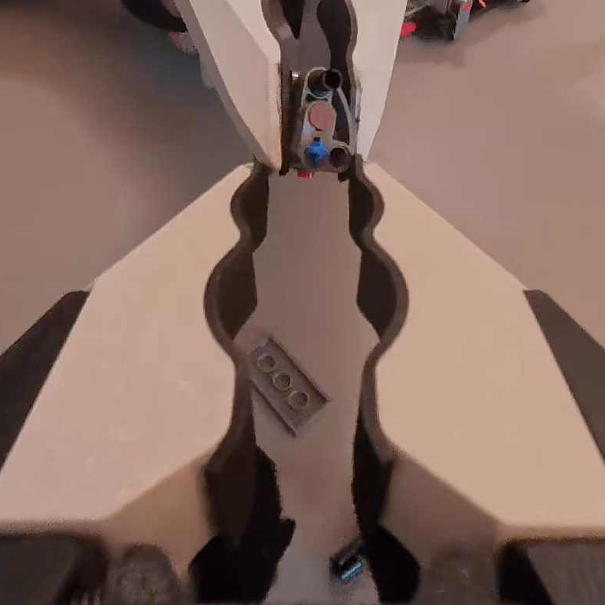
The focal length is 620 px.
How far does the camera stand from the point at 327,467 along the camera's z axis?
195 mm

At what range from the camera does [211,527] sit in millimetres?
77

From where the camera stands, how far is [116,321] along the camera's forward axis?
0.089 meters

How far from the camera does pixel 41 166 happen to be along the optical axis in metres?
0.252

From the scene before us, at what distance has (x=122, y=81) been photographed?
274 millimetres

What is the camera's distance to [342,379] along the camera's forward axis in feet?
0.682

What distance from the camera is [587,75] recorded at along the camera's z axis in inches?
10.64

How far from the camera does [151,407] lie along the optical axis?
0.077 m
